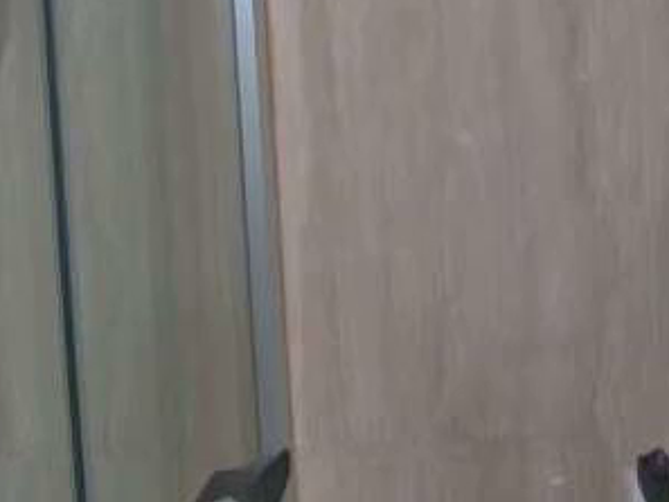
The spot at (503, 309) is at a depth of 85.8cm.
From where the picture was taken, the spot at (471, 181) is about 86.9cm away.
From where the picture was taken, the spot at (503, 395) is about 85.9cm away.
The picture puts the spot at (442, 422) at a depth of 88.1cm.
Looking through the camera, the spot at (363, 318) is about 90.9cm away.
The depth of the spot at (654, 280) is 80.7cm.
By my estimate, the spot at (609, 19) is 82.5cm from the camera.
